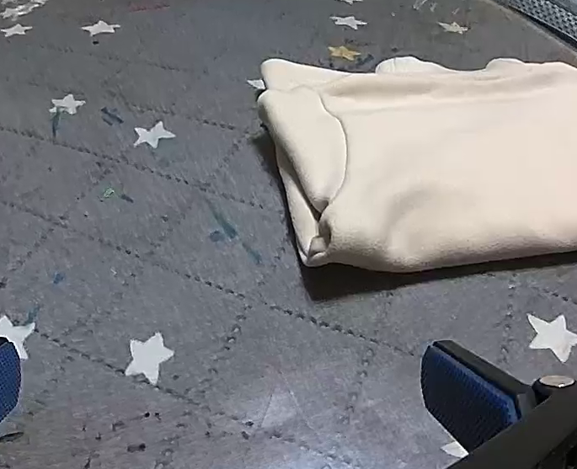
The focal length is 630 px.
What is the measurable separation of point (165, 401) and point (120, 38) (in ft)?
1.029

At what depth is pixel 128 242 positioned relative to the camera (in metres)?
0.277

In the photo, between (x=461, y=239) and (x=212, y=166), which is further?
(x=212, y=166)

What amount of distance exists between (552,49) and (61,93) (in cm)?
38.3

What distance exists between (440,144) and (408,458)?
159 mm

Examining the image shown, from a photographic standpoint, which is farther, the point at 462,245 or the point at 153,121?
the point at 153,121

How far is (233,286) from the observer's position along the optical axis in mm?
261

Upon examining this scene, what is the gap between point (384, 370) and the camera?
0.766 ft

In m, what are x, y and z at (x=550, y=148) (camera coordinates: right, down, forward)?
(0.140, -0.043, 0.311)

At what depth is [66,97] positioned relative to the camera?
371 millimetres

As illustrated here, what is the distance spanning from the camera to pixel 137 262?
10.54 inches

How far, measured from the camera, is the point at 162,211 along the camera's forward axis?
0.967 ft

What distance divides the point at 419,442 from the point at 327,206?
3.99 inches

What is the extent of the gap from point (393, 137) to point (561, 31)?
139.9 cm

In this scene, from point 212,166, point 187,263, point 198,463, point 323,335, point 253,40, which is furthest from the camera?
point 253,40

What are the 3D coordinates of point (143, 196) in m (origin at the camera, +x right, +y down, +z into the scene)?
(-0.071, -0.018, 0.301)

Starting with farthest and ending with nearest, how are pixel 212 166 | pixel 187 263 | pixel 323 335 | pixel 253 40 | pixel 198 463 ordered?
1. pixel 253 40
2. pixel 212 166
3. pixel 187 263
4. pixel 323 335
5. pixel 198 463

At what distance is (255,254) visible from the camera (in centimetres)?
27.6

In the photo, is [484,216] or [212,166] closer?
[484,216]

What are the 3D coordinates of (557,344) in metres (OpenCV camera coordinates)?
(0.114, 0.047, 0.245)

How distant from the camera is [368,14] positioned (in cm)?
49.2

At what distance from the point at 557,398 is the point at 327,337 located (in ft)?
0.501

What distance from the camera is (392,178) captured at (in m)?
0.273
